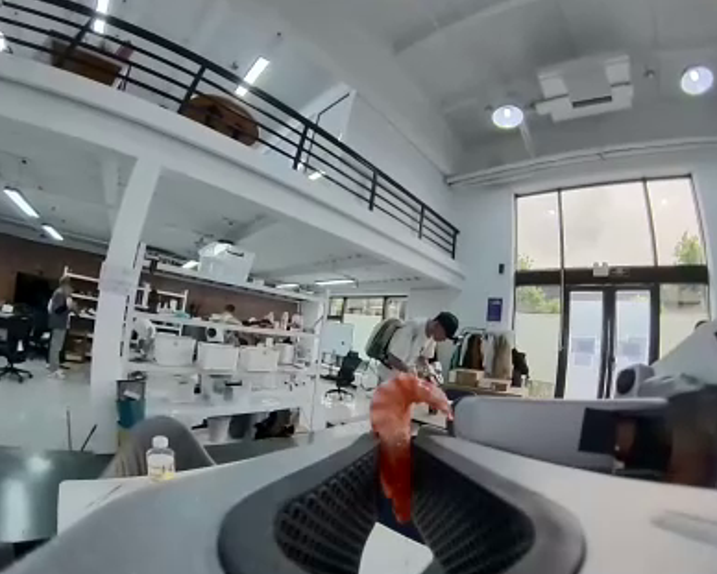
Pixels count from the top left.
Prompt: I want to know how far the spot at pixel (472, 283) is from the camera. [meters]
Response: 5.20

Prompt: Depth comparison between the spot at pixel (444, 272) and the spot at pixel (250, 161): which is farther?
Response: spot at pixel (444, 272)

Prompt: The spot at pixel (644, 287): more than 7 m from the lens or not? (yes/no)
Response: no

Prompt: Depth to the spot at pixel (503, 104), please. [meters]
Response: 4.18

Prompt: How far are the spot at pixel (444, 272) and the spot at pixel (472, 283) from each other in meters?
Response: 0.78

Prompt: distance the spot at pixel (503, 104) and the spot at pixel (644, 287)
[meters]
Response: 4.08

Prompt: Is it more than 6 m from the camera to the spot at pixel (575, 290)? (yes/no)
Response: no

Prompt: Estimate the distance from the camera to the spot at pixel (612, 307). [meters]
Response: 3.57

